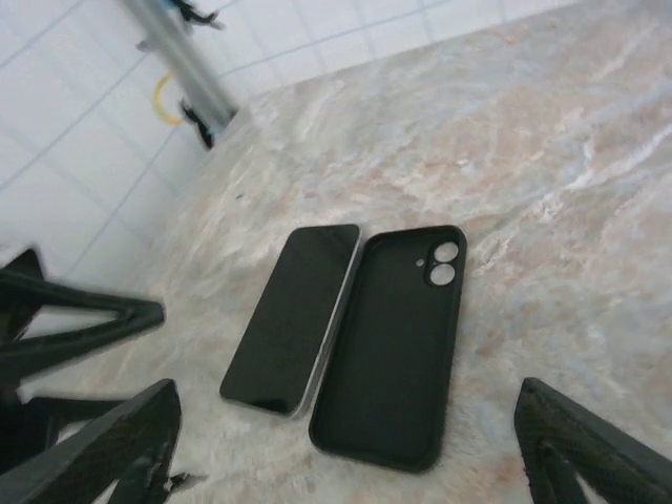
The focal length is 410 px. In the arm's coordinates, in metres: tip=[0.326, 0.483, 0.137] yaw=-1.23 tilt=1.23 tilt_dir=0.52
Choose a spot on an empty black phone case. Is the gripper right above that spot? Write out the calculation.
Empty black phone case: at (395, 341)
Going straight down, the gripper lands: below the image
Gap right in the image ~ -0.029 m
Gap up in the image ~ 0.087 m
Image right, in the arm's axes = (cos(yaw), sin(yaw)) = (cos(-1.23), sin(-1.23)) = (0.334, -0.942)
Image up, in the arm's axes = (-sin(yaw), cos(yaw)) = (0.942, 0.334)
Move = gap right * image right + gap up * image up = -0.029 * (0.334, -0.942) + 0.087 * (0.942, 0.334) = (0.072, 0.056) m
Goal = tip + move = (0.326, 0.483) + (0.072, 0.056) = (0.398, 0.539) m
Length of the move = sqrt(0.072**2 + 0.056**2) = 0.091 m
Lined up (within 0.02 m)? 0.091 >= 0.02, so no
